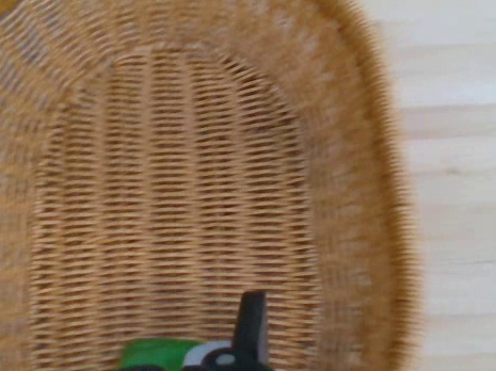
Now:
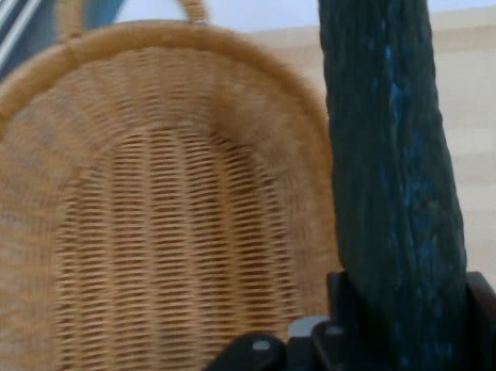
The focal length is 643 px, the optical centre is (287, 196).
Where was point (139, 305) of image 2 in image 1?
[131, 254]
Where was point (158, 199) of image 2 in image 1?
[159, 133]
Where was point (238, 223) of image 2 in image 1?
[250, 166]
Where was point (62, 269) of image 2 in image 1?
[43, 207]
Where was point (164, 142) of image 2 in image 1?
[169, 66]
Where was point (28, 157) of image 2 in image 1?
[8, 71]
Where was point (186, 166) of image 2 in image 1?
[193, 97]
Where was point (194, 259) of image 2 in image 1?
[197, 205]
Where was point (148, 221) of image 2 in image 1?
[146, 157]
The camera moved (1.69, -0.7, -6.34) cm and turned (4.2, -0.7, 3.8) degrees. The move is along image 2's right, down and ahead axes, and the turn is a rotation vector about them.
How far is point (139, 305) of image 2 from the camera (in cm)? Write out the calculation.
Match in image 1: (131, 254)
Lens distortion: small
Without the rotation = (131, 254) rotated by (-4.2, 0.7, -3.8) degrees = (144, 312)
Parallax in y = 312 - 305 = 7 px, too small to triangulate
Depth by eye ≈ 43.3 cm
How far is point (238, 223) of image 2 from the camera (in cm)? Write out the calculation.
Match in image 1: (250, 166)
Lens distortion: small
Without the rotation = (250, 166) rotated by (-4.2, 0.7, -3.8) degrees = (258, 215)
Parallax in x = 258 - 238 = 20 px
Pixels from centre = 258 - 287 = -29 px
Depth = (focal length * move right - pixels from centre * move ahead) / parallax = (643 * 1.69 - (-29) * (-6.34)) / 20 = (1086.67 - 183.86) / 20 = 902.81 / 20 = 45.1 cm
